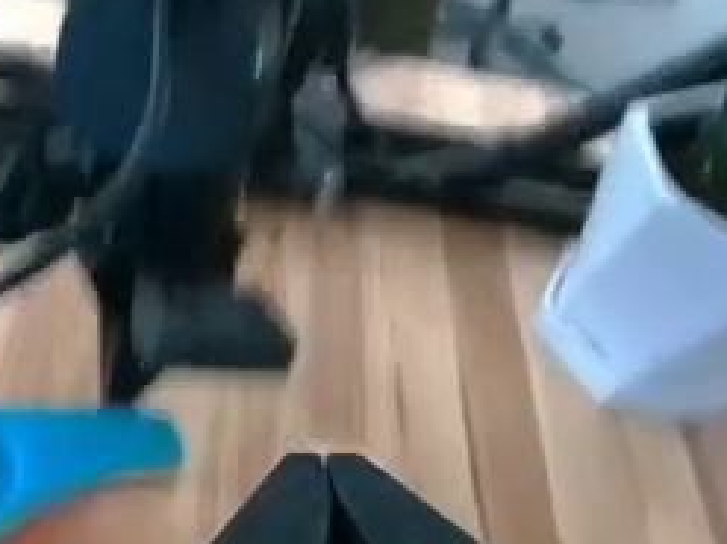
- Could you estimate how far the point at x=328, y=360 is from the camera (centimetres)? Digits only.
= 54.0
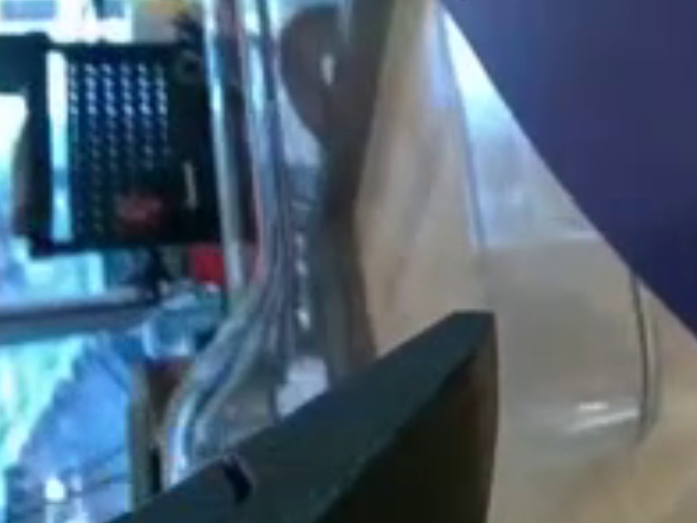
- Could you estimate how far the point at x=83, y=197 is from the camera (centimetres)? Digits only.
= 245.6
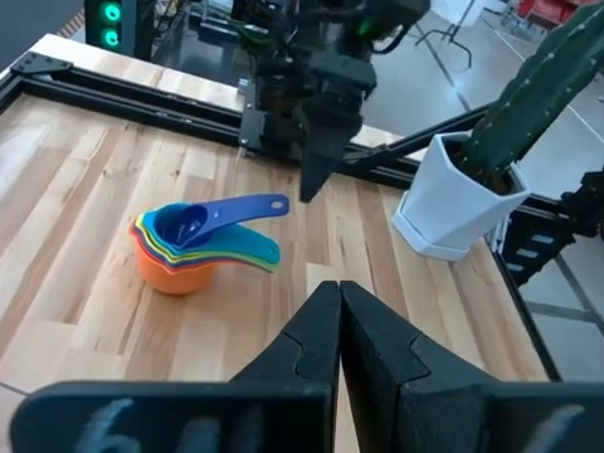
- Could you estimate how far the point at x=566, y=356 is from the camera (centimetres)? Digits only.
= 181.4
